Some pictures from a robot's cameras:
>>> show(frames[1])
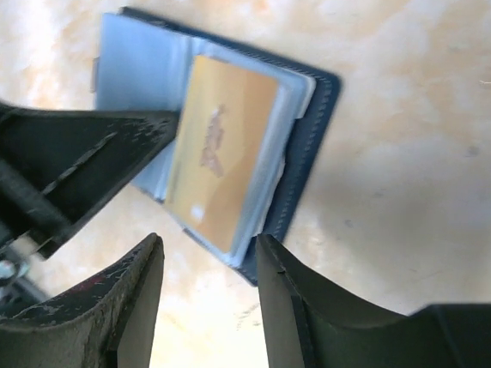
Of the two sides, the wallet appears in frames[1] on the left.
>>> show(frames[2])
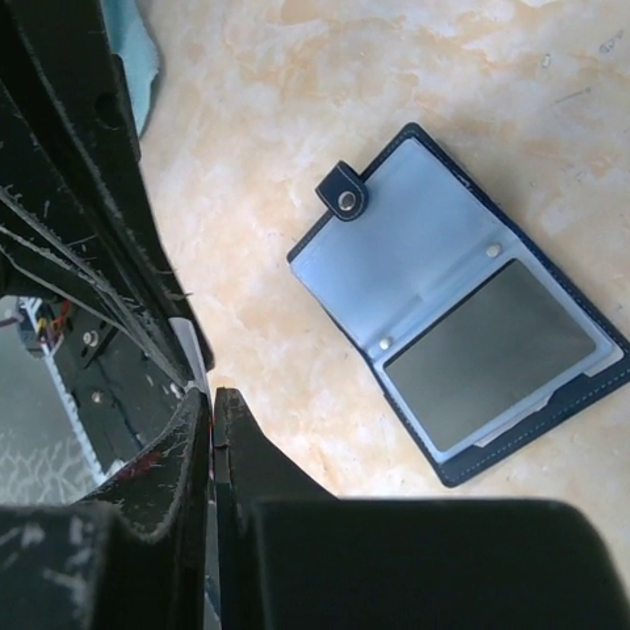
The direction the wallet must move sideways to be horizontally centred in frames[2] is left.
